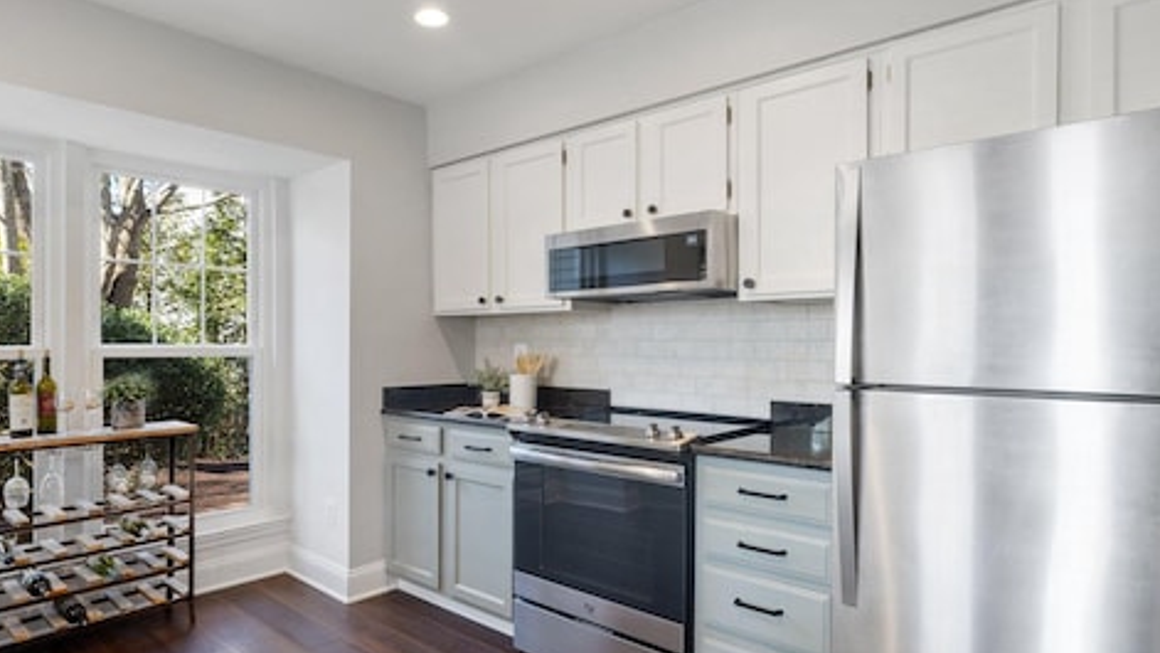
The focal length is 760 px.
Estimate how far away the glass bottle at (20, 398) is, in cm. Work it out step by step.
Edge pixels: (22, 359), (21, 436)
Actual size ~ 31.3 cm
Size in the image = sqrt((22 - 21)**2 + (436 - 359)**2) = 77 px
Depth = focal length * actual size / size in the image = 760 * 31.3 / 77 = 308.9 cm
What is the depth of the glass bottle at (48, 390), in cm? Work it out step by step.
Edge pixels: (46, 355), (46, 434)
Actual size ~ 33.0 cm
Size in the image = 434 - 355 = 79 px
Depth = focal length * actual size / size in the image = 760 * 33.0 / 79 = 317.5 cm
